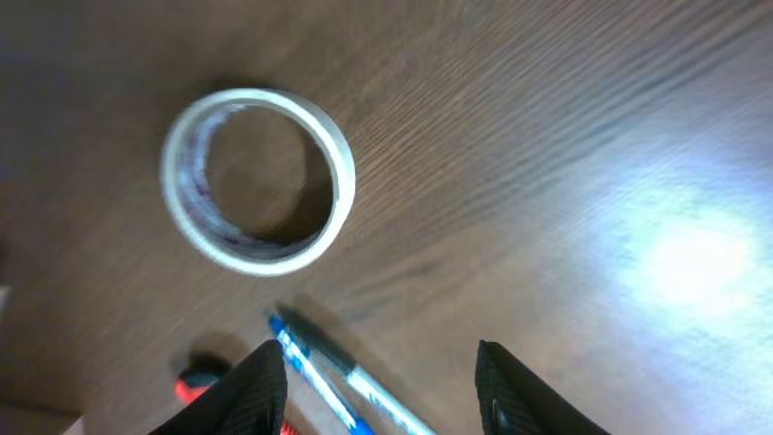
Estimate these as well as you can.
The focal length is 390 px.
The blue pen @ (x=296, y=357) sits 6.3 inches from the gripper's fingertips.
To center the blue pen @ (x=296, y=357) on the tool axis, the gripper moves 2.1 inches left and 4.1 inches down.
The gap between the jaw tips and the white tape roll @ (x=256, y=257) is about 5.1 inches.
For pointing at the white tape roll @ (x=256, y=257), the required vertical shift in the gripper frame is down.
